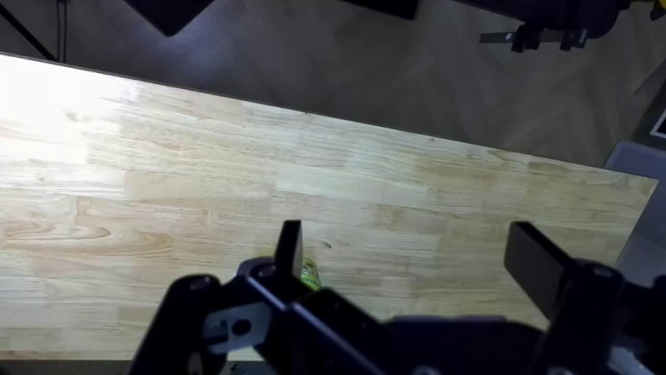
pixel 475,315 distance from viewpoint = 0.87 m
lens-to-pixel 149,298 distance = 0.68 m
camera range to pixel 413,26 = 1.32 m
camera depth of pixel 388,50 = 1.33 m
